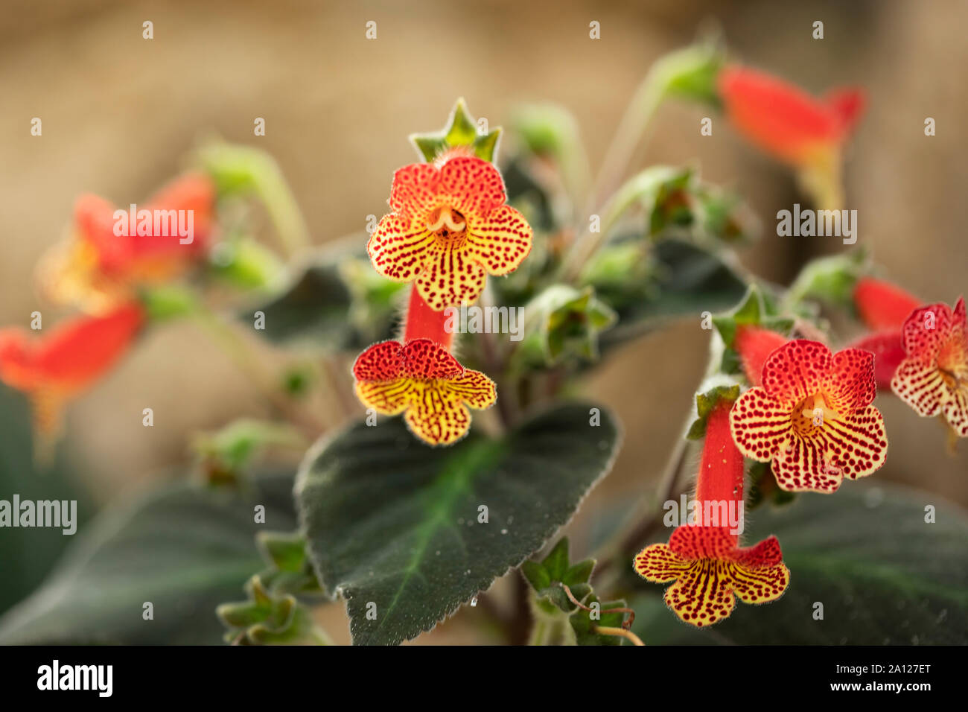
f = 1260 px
How long is the curved flower tube near column 715, row 544 at its longest point? Give it in mm. A rough figure will do. Answer: 29
Any idea how far the curved flower tube near column 715, row 544 is from the dark green leaf near column 432, row 512? Give it in mm. A rough figure will do. Answer: 43
How far is the curved flower tube near column 715, row 544 from me, looking through this camera? Give it in mm. A rough figure will do. Answer: 159
